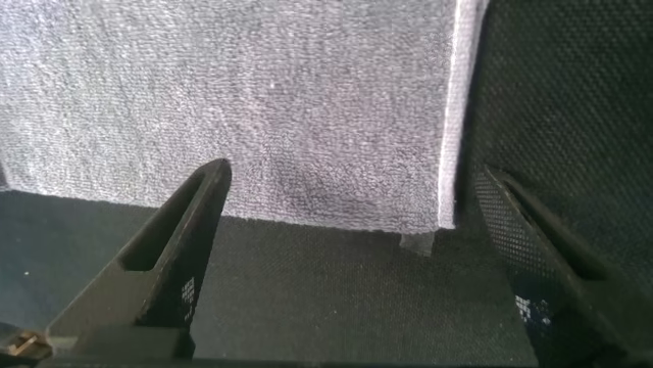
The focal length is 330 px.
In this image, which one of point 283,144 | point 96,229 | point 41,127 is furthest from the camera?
point 96,229

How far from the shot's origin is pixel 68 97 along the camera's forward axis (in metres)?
0.16

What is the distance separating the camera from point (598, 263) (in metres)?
0.08

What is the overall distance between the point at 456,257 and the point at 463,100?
2.60 inches

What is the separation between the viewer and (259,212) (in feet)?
0.52

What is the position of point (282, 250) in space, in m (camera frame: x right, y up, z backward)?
(-0.022, -0.033, -0.171)

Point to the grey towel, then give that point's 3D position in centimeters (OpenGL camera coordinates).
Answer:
[255,92], at (-2.7, 3.8, -13.2)

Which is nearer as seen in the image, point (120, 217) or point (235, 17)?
point (235, 17)

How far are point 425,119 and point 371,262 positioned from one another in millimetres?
72

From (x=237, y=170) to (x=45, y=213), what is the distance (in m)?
0.17

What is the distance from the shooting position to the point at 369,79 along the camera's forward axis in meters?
0.12

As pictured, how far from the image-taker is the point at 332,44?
116mm

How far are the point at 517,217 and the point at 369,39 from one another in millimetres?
73

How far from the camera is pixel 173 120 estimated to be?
0.492 feet

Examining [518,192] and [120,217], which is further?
[120,217]

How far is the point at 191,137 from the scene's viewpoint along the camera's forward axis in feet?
0.50

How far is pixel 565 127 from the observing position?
0.354ft

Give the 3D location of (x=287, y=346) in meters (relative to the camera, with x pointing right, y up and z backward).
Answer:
(-0.022, -0.096, -0.201)
